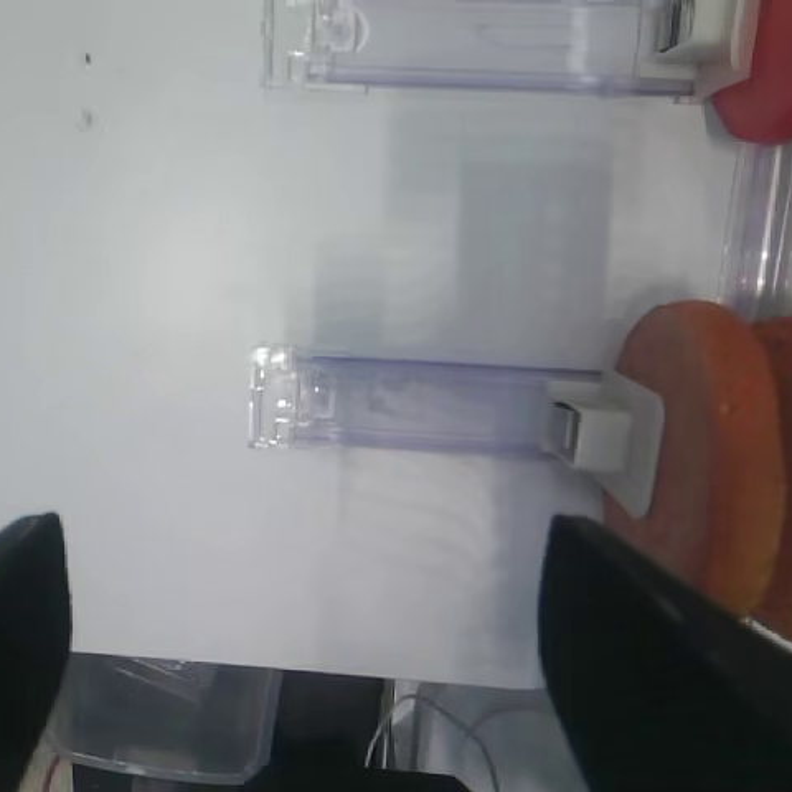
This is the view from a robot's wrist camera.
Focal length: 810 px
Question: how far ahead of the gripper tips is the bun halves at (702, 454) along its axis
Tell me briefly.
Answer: 3.3 inches.

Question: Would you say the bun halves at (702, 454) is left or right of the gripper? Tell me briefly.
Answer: Right, judging by the image.

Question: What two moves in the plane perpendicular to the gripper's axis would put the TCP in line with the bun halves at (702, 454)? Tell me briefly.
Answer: Shift 4.1 inches right and 1.2 inches down.

